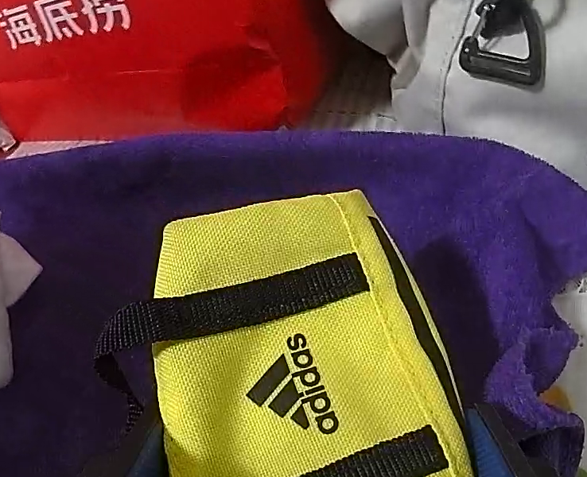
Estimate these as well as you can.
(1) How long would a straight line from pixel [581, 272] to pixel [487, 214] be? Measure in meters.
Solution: 0.049
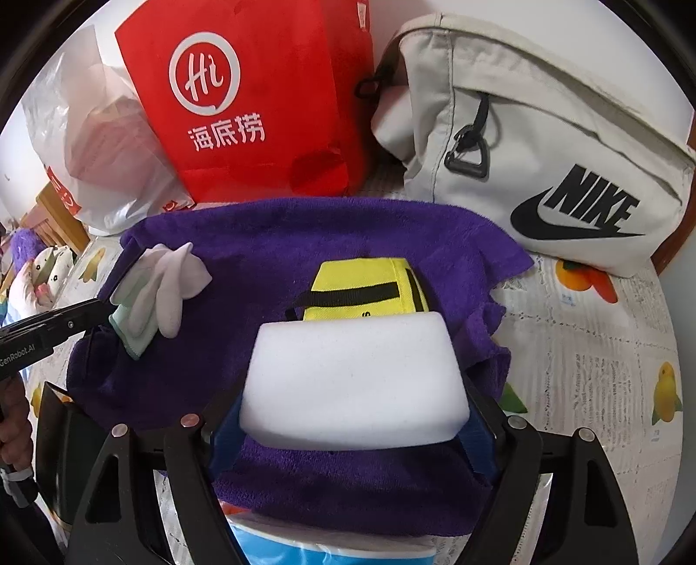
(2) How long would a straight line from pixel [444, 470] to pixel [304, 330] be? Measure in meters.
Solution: 0.102
